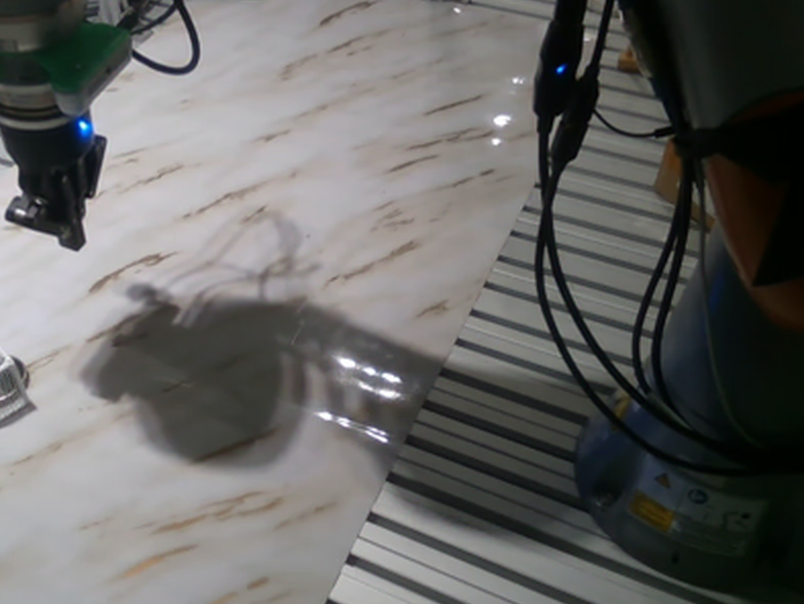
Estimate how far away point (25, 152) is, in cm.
76.4
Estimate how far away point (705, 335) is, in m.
0.682
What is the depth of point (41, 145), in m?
0.756
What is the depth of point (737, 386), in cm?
66.6
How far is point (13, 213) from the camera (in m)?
0.796
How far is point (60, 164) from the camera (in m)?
0.776
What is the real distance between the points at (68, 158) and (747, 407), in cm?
55.5
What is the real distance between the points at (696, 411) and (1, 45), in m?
0.565
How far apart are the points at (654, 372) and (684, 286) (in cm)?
6.8
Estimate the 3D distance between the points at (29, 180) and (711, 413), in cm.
56.6
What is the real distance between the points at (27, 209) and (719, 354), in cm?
55.9
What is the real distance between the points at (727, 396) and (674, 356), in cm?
4.7
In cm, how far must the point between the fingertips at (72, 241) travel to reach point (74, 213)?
3.9
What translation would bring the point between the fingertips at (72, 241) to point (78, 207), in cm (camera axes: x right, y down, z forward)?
1.5, -2.9, -3.8
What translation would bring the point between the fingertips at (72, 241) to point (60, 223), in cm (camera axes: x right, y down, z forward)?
0.1, -1.2, -4.9
